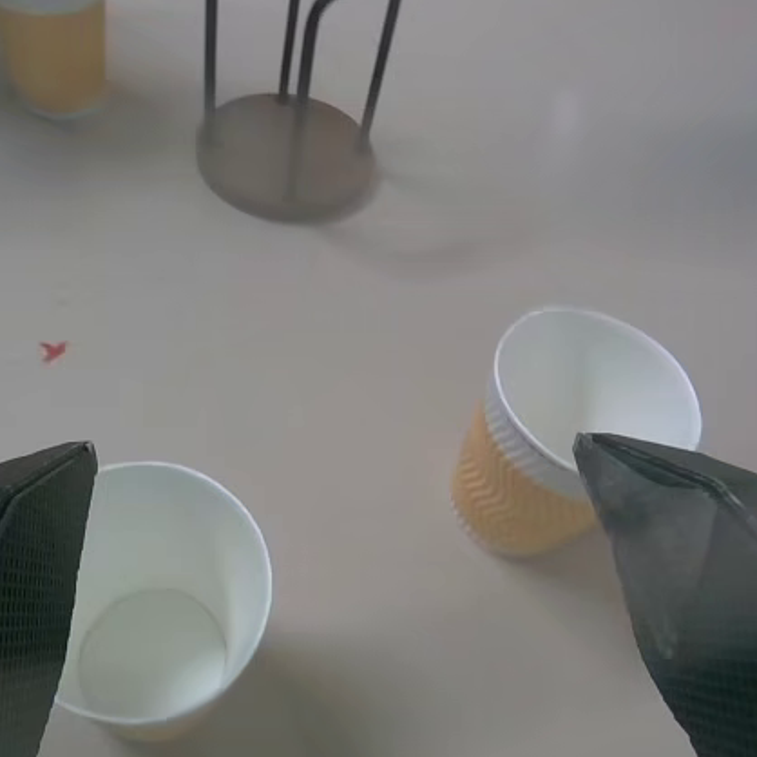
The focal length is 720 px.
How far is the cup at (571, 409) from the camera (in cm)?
27.7
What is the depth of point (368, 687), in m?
0.27
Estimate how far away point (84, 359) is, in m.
0.33
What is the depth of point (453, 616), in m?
0.28
